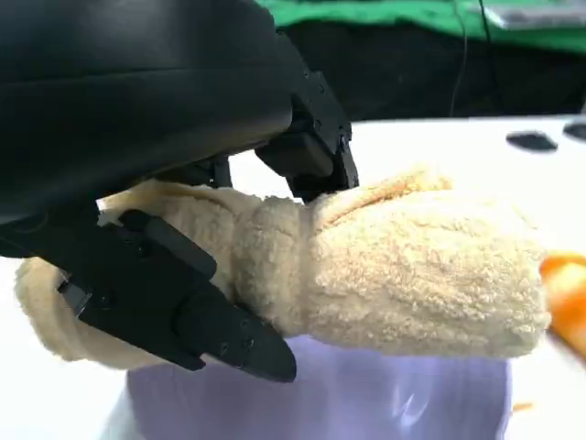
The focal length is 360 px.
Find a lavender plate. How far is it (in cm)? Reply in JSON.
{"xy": [351, 394], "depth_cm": 18.3}
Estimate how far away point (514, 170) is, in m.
0.378
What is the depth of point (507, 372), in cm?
17.0
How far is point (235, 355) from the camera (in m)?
0.098
